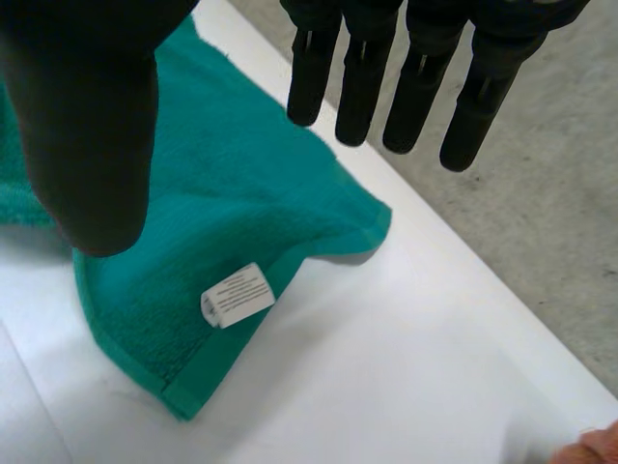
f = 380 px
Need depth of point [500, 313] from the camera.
Point [500, 313] sits about 17.6 inches away.
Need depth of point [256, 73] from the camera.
Point [256, 73] sits about 22.7 inches away.
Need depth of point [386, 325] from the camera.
Point [386, 325] sits about 12.0 inches away.
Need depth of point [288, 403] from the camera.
Point [288, 403] sits about 8.2 inches away.
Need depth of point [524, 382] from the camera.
Point [524, 382] sits about 14.5 inches away.
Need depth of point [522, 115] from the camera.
Point [522, 115] sits about 19.7 inches away.
